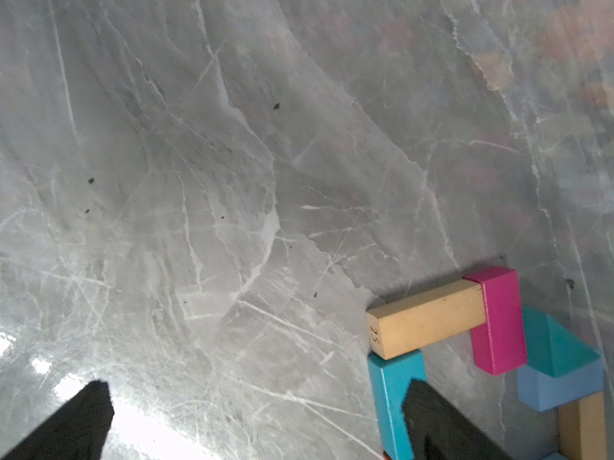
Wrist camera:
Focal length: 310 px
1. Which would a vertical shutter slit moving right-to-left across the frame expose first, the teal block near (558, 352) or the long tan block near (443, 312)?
the teal block
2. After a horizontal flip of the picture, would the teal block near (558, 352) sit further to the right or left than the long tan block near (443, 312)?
left
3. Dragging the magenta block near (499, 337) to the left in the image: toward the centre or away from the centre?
toward the centre
